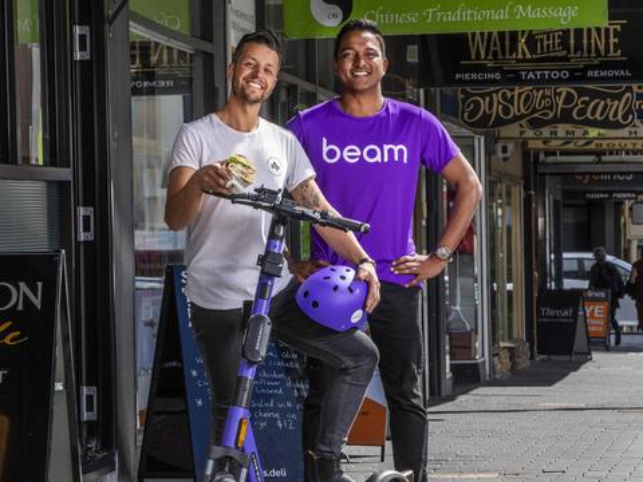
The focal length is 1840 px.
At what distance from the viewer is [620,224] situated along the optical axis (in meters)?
50.3

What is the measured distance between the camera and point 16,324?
558cm

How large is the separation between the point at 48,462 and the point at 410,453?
1.56 metres

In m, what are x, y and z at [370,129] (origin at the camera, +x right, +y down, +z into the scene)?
(0.17, -0.39, 6.47)

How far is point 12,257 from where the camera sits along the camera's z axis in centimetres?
563

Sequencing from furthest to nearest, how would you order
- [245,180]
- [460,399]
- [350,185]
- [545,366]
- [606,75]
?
[545,366] > [460,399] > [606,75] > [350,185] > [245,180]

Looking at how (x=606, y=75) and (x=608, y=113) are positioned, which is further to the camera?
(x=608, y=113)

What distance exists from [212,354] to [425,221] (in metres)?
10.5

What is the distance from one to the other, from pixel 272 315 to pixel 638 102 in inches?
506

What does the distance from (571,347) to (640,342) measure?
8922 millimetres

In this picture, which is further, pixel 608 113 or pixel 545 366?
pixel 545 366

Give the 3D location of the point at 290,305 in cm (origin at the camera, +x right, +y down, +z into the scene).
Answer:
(-10, 21, 601)

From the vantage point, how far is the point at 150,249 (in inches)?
374

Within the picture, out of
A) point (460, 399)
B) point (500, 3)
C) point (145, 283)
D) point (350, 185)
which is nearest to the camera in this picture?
point (350, 185)

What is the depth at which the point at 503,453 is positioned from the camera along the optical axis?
11.4m

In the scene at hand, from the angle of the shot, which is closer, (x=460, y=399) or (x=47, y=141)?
(x=47, y=141)

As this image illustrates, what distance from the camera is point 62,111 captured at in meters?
8.40

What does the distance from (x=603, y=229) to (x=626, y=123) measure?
1313 inches

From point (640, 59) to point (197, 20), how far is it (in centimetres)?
469

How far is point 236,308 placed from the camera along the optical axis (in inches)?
234

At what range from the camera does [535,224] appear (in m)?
25.6

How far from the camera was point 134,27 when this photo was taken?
9149 mm

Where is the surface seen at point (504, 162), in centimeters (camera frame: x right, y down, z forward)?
(221, -95, 2221)
